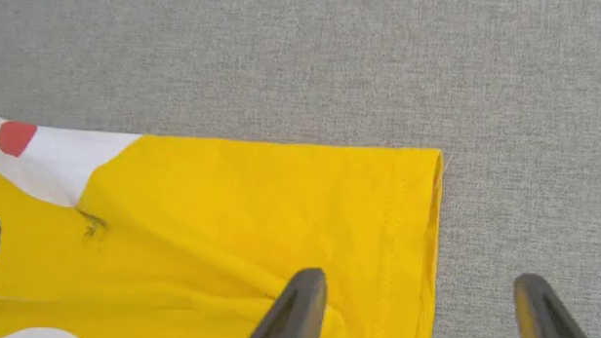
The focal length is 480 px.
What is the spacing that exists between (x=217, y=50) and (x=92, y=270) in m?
0.119

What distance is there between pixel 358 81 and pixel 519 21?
0.250 feet

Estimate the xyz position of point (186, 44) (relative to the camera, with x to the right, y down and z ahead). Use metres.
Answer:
(-0.054, -0.061, 0.265)

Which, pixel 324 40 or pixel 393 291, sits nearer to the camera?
pixel 393 291

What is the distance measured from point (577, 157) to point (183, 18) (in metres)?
0.203

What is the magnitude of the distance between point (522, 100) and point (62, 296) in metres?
0.224

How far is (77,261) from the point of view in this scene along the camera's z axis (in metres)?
0.239

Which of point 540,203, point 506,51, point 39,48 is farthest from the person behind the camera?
point 39,48

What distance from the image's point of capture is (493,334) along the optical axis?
0.171 m

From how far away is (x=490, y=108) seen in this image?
19.9cm

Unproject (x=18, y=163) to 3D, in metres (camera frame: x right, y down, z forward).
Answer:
(-0.125, -0.001, 0.247)

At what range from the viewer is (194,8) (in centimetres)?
27.2

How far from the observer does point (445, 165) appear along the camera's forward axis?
7.77 inches

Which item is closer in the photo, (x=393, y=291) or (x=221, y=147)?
(x=393, y=291)

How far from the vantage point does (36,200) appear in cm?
25.5

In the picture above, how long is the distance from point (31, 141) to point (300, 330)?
19.9cm

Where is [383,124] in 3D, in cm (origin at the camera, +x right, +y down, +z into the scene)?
(3.7, -2.0, 21.3)

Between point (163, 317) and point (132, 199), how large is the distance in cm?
5.4

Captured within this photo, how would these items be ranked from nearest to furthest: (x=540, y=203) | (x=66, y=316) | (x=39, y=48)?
(x=540, y=203), (x=66, y=316), (x=39, y=48)

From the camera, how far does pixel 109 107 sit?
10.54 inches

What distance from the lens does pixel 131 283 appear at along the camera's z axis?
0.226m

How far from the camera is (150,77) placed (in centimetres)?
26.5

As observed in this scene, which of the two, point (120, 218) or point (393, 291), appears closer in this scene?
point (393, 291)
